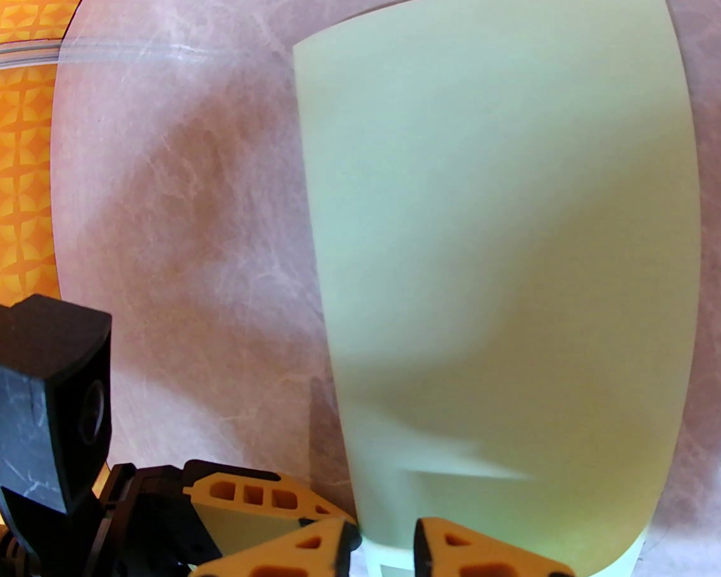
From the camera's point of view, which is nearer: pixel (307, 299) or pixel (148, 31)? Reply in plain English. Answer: Looking at pixel (307, 299) and pixel (148, 31), what sits nearer the lens is pixel (307, 299).
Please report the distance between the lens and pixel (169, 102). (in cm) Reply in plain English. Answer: In this image, the depth of pixel (169, 102) is roughly 18.1 centimetres.
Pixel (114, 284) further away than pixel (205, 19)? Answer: Yes
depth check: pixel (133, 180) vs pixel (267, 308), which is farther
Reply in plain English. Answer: Of pixel (133, 180) and pixel (267, 308), the one farther from the camera is pixel (133, 180).
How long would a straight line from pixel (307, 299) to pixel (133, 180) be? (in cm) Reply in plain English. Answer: Straight-line distance, pixel (307, 299) to pixel (133, 180): 16.3 centimetres.
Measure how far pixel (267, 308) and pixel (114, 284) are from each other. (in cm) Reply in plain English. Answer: The distance of pixel (267, 308) from pixel (114, 284) is about 19.3 centimetres.
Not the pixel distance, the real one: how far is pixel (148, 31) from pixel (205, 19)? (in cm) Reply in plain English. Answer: The straight-line distance between pixel (148, 31) and pixel (205, 19) is 8.0 centimetres.
